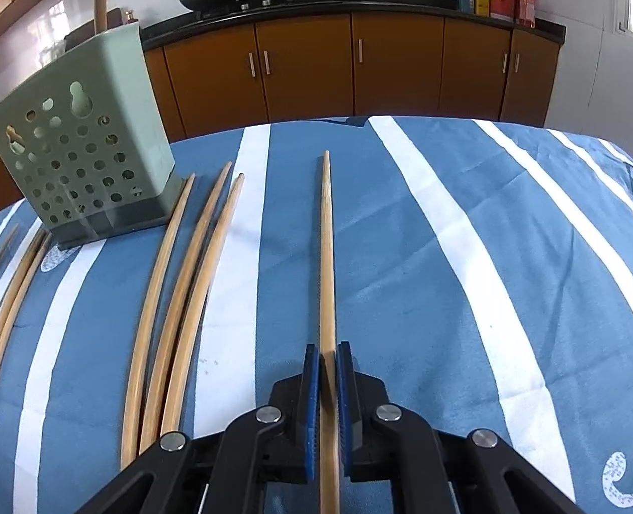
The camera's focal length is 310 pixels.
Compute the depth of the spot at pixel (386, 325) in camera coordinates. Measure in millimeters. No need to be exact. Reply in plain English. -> It's about 138 mm away.
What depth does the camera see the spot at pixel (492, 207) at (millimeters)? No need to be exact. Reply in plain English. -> Estimated at 194 mm.
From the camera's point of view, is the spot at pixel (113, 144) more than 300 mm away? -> No.
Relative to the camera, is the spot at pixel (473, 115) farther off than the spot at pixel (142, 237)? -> Yes.
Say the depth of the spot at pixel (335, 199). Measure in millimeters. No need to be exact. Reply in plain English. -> Close to 209 mm.
